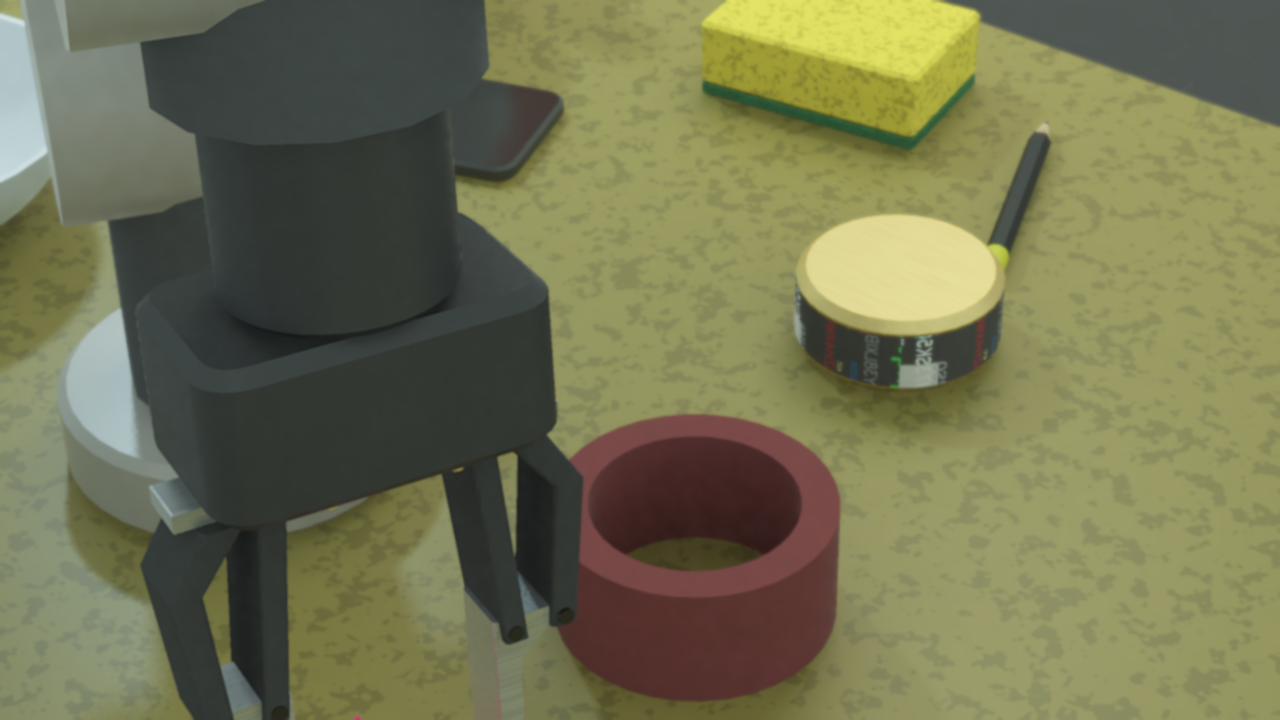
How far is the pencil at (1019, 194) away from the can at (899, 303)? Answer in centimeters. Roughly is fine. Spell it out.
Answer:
fourteen centimetres
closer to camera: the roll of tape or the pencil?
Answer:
the roll of tape
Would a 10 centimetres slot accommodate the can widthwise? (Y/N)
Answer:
Y
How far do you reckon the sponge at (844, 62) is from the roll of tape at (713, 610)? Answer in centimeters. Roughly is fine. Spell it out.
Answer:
thirty-nine centimetres
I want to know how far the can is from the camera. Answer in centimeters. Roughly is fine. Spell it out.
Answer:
one hundred seven centimetres
